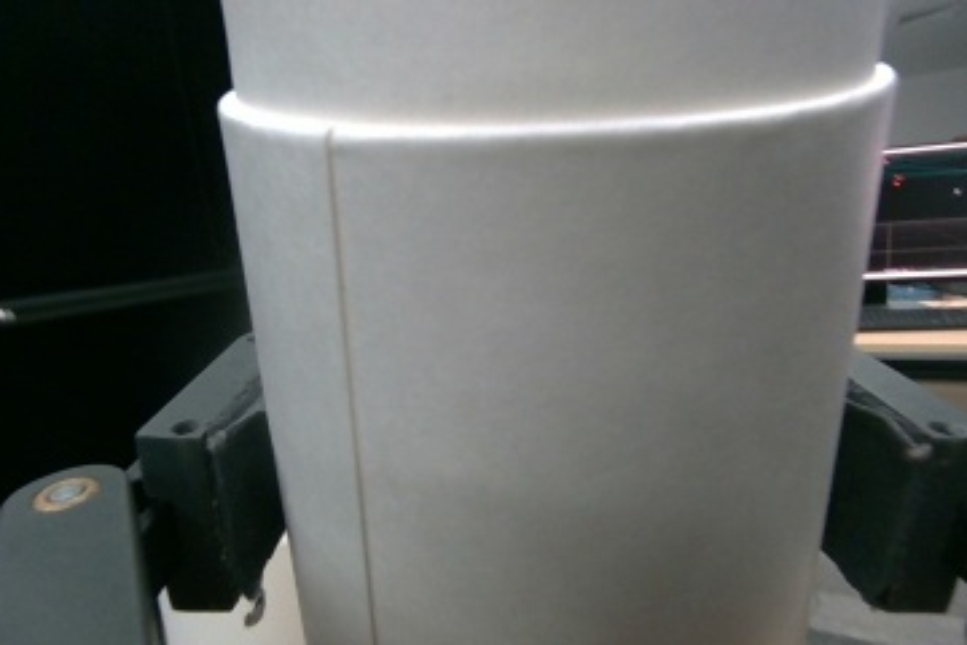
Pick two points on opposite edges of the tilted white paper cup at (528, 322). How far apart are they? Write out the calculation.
True size ≈ 6.0 cm
Edge pixels: (253, 322), (855, 322)
Size in the image = 855 − 253 = 602 px
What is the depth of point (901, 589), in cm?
7.0
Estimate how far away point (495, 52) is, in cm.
4.1
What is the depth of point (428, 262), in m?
0.045
